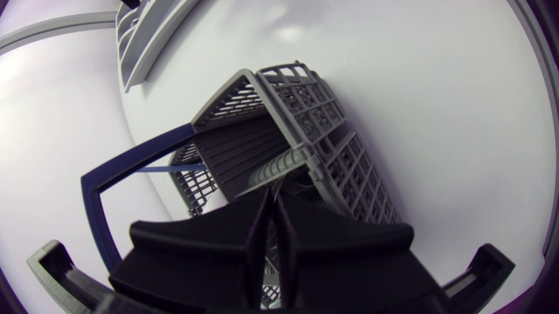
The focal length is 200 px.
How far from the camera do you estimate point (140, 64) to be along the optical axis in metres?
0.323

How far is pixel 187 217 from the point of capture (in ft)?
1.580

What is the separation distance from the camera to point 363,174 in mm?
123

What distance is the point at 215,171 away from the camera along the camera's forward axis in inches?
5.18

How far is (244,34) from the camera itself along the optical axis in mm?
227

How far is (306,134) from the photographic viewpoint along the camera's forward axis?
0.092 m

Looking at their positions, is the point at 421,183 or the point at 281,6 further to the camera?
the point at 281,6

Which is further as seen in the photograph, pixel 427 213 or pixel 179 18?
pixel 179 18

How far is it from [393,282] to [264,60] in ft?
0.771

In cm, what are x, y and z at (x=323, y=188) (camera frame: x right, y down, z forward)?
(2.4, 2.1, 8.6)

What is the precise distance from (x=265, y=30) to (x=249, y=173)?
0.169 metres

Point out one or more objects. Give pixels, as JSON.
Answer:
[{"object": "basket", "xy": [336, 148]}]

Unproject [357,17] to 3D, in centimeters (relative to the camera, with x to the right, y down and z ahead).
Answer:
(8.4, -12.2, 15.1)

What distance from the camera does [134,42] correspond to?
13.13 inches

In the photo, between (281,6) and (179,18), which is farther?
(179,18)

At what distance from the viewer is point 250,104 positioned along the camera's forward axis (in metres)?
0.146

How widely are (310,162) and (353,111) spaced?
0.400 feet

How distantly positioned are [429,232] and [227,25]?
0.373 metres
